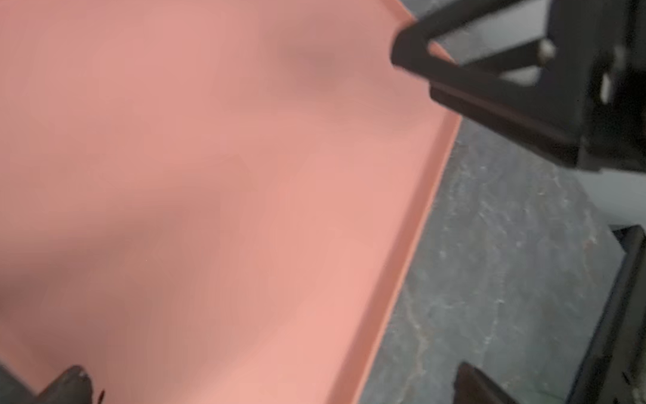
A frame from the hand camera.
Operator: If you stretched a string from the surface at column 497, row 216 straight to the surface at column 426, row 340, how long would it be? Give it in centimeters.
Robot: Just about 14.6 cm.
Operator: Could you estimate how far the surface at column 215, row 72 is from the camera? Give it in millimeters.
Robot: Looks like 243 mm.
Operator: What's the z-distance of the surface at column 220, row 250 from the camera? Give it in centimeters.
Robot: About 21.2 cm.
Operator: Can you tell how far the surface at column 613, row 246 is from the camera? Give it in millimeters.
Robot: I'd estimate 481 mm.
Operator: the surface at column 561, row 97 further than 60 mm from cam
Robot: Yes
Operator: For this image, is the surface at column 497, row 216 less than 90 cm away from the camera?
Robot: Yes
